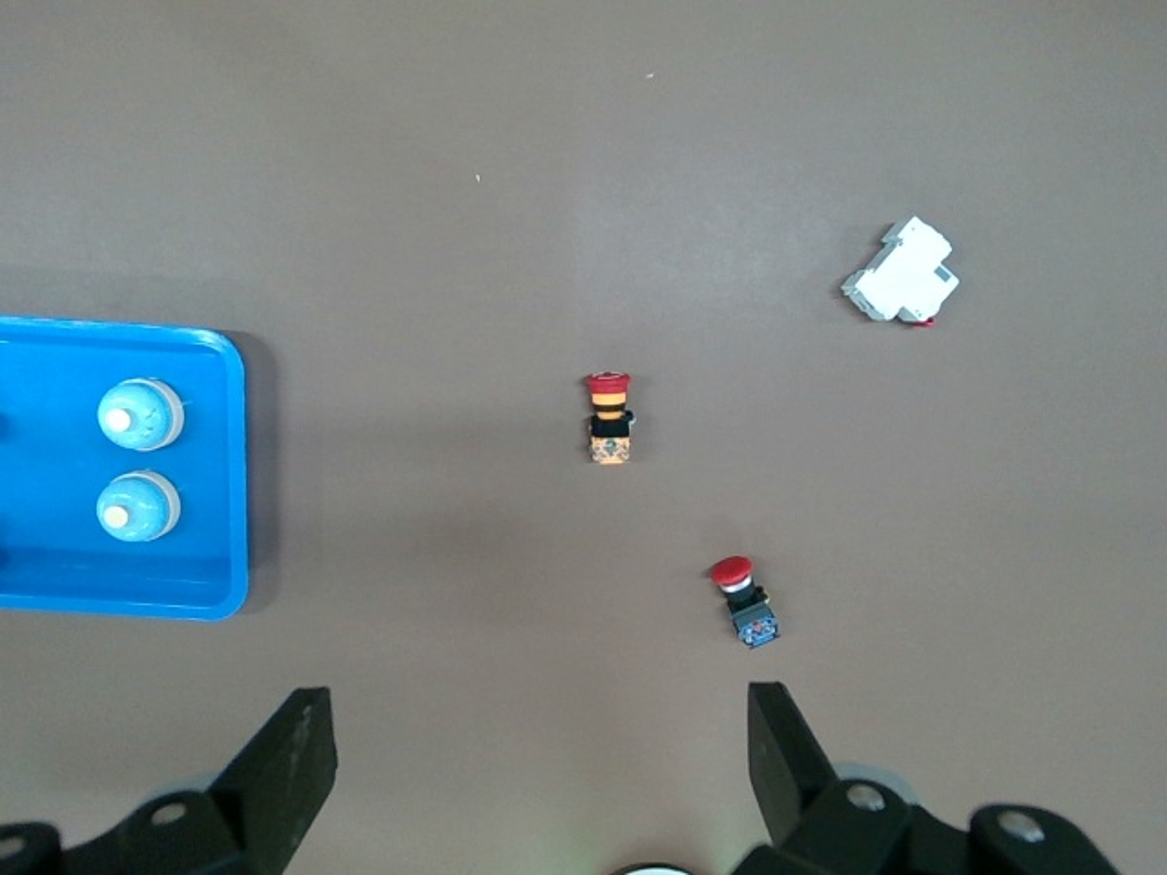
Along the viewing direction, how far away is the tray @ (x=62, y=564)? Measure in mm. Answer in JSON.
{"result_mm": 659}
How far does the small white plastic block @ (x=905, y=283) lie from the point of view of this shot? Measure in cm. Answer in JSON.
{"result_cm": 58}
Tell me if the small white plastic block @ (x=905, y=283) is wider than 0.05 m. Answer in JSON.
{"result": true}
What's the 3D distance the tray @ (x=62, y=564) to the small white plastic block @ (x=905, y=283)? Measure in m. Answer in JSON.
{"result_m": 0.80}
